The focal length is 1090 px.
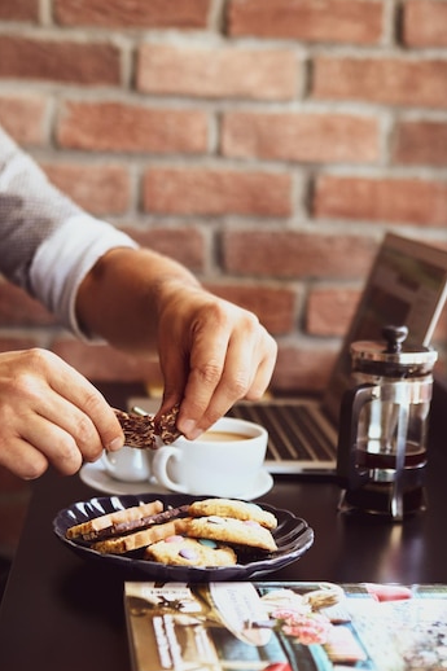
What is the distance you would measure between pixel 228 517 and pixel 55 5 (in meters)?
0.94

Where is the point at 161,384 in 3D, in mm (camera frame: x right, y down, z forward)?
(-88, 69, 1551)

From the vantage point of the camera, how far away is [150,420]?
995mm

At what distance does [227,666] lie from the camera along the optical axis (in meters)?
0.66

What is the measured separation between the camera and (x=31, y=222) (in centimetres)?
150

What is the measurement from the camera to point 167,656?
0.67 meters

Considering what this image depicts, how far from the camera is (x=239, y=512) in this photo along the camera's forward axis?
2.93 ft

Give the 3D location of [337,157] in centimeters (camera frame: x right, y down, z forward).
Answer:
(17, -27, 163)

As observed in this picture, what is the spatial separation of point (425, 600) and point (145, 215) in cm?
94

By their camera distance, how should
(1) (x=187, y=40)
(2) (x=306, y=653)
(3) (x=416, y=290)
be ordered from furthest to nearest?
(1) (x=187, y=40)
(3) (x=416, y=290)
(2) (x=306, y=653)

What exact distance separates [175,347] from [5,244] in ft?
1.52

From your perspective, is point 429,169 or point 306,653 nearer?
point 306,653

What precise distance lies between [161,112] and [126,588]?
0.96m

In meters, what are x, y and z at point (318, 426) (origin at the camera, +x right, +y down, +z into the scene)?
(0.12, 0.11, 1.36)

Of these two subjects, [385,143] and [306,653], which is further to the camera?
[385,143]

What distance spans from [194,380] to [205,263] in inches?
24.5

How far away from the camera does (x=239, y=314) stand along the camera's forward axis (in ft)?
3.60

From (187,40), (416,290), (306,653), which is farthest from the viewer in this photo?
(187,40)

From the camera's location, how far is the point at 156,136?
1.60 meters

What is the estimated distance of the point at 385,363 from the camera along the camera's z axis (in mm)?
1034

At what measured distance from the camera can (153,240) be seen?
1630 mm

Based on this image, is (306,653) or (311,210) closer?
(306,653)

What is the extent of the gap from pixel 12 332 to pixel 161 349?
513 mm
